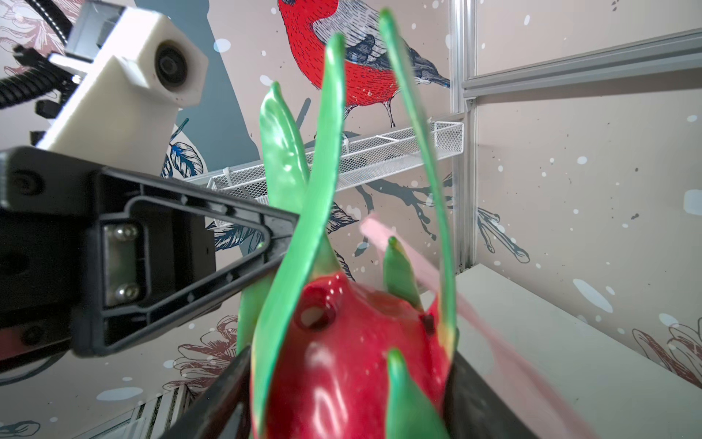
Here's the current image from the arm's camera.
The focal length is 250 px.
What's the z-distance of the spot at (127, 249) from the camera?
Maybe 9.7 centimeters.
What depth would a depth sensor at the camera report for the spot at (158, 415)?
I'd estimate 45.8 centimeters.
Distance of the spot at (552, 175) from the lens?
That's 46.1 centimeters.
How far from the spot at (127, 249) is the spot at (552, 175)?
Around 59.8 centimeters, point to point.
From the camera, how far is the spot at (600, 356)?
The camera is 40.5 centimeters from the spot at (600, 356).
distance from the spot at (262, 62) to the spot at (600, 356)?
~72.3 centimeters
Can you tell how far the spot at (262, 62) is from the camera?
It's about 41.2 centimeters away.
